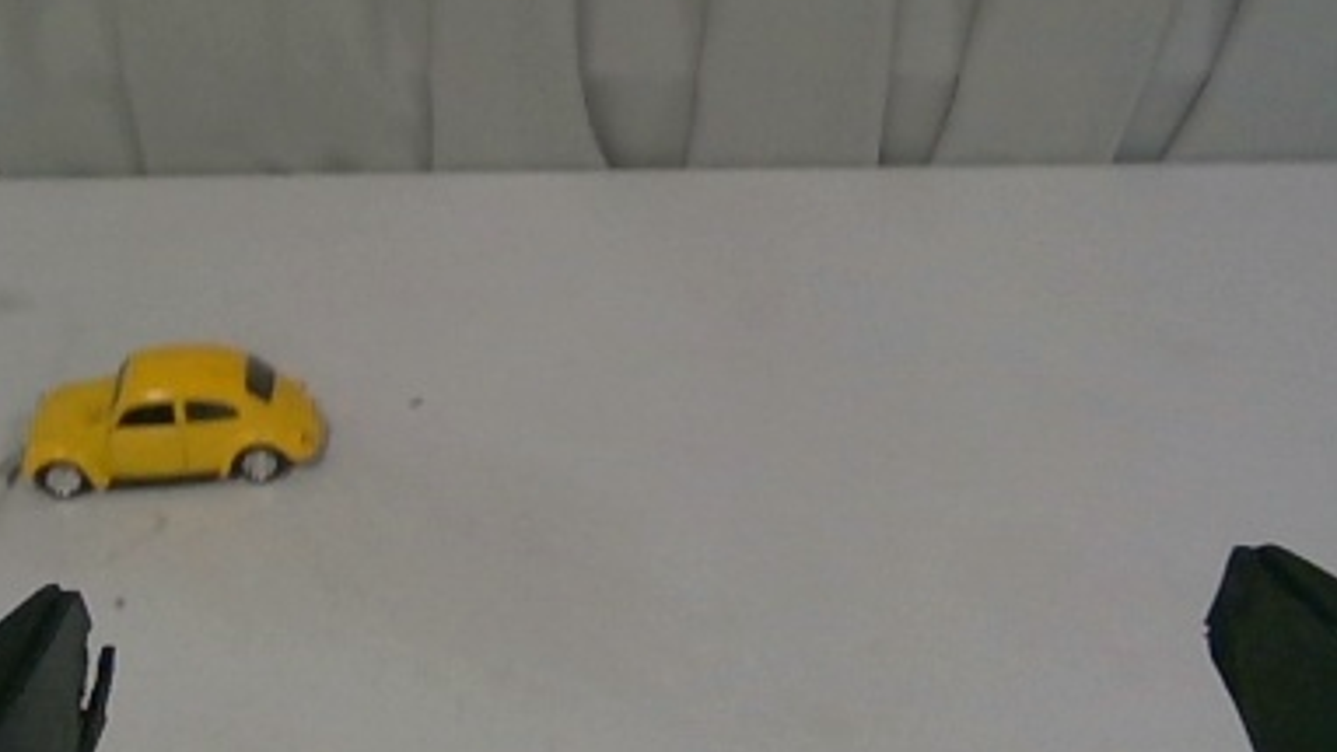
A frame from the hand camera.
Q1. The toy at (183, 414) — how wide is it in reality? Tell me briefly.
A1. Close to 4.6 centimeters.

Q2. Estimate depth: the toy at (183, 414). Tell me briefly.
A2. Somewhere near 48.7 centimeters.

Q3. How long is the toy at (183, 414) in reality? Tell me briefly.
A3. Probably 9.9 centimeters.

